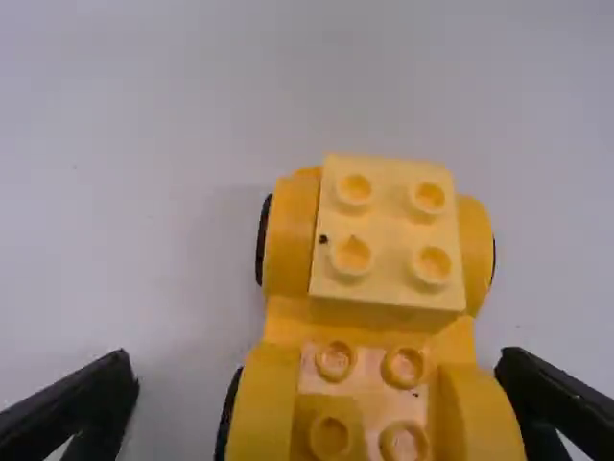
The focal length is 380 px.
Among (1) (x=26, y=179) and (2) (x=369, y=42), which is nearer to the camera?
(1) (x=26, y=179)

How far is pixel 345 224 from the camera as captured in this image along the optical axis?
0.271 feet

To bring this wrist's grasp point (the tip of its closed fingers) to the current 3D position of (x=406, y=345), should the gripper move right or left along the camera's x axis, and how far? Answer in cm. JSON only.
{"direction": "right", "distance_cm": 2.0}

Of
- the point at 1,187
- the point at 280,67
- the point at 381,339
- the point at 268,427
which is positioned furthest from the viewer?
the point at 280,67

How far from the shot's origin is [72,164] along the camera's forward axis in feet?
0.45

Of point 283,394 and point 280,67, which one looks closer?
point 283,394

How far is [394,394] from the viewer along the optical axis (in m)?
0.08

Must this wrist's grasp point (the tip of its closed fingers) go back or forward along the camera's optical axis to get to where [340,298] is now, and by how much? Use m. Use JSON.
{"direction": "back", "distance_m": 0.018}

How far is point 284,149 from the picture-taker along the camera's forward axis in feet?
0.47

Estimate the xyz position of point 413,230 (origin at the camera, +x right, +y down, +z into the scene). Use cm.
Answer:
(2.2, -0.1, 8.3)

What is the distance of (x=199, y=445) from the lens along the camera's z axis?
0.10 m

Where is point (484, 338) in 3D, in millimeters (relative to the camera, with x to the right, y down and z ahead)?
(51, 31, 111)

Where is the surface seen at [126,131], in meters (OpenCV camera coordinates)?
(-0.074, -0.040, 0.145)

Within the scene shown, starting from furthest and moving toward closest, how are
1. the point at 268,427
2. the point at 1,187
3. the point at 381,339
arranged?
the point at 1,187, the point at 381,339, the point at 268,427

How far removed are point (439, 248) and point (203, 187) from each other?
8.7 centimetres

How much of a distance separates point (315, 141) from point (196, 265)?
6.5 centimetres

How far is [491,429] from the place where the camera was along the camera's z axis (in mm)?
69

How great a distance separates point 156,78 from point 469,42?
147 mm

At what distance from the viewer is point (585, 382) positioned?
106mm

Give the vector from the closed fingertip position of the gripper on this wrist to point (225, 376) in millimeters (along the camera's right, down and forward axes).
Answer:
(-25, 5, 8)

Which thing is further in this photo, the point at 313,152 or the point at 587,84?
the point at 587,84

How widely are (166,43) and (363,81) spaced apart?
3.65 inches

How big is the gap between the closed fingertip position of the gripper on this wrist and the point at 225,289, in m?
0.04

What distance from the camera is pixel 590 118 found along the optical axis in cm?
15.8

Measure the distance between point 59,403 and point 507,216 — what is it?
0.14m

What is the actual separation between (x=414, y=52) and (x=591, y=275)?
121mm

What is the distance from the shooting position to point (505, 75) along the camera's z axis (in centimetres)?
17.0
